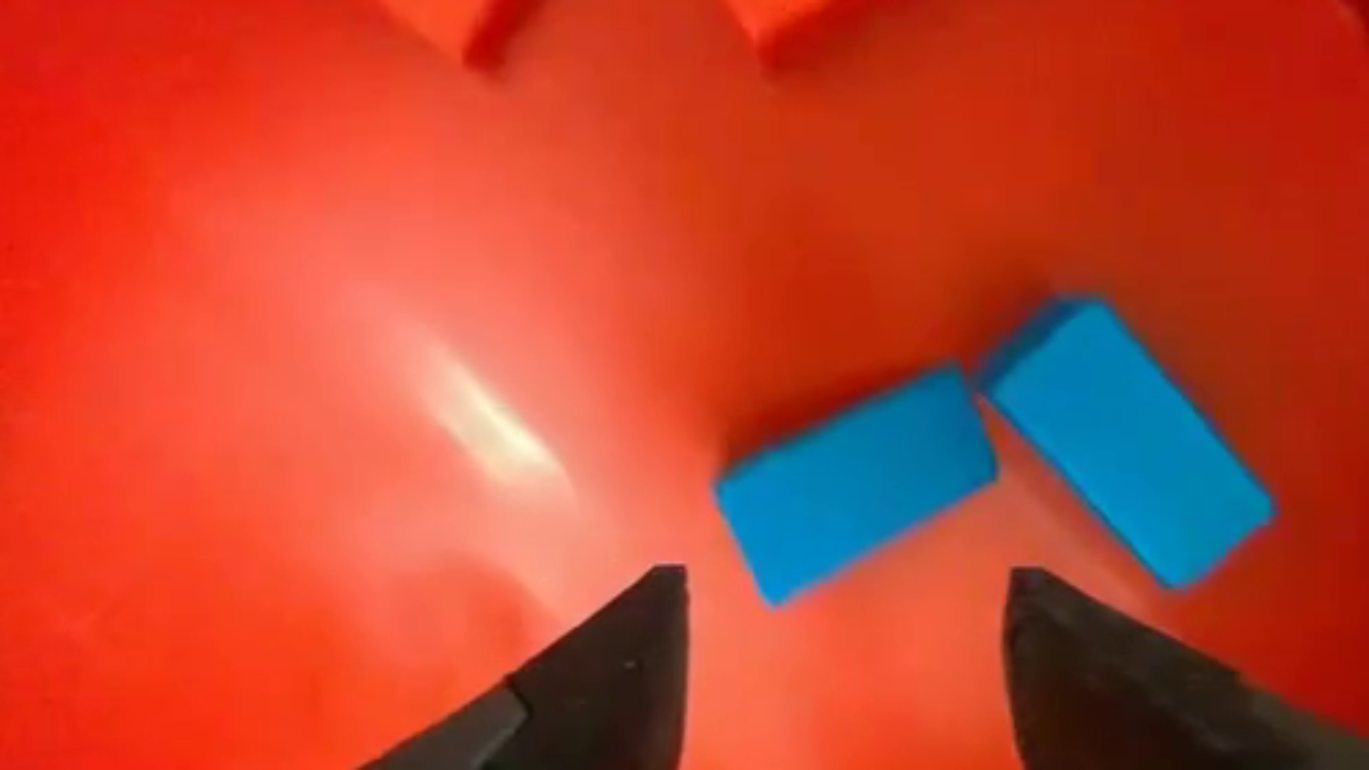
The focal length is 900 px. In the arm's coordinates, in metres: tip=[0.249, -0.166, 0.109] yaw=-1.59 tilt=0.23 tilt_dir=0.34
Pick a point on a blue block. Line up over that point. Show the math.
Blue block: pixel (820, 499)
Where the gripper would land: (861, 480)
Offset right in the picture: about -0.009 m
Offset up in the picture: about -0.004 m
Picture right, in the arm's axes = (cos(yaw), sin(yaw)) = (cos(-1.59), sin(-1.59)) = (-0.019, -1.000)
Picture up, in the arm's axes = (-sin(yaw), cos(yaw)) = (1.000, -0.019)
Move = offset right * picture right + offset up * picture up = -0.009 * (-0.019, -1.000) + (-0.004) * (1.000, -0.019) = (-0.004, 0.009) m
Target = tip + move = (0.249, -0.166) + (-0.004, 0.009) = (0.245, -0.157) m
Distance to move = sqrt((-0.004)^2 + 0.009^2) = 0.010 m
Lined up before moving (within 0.02 m)? 0.010 < 0.02, so yes
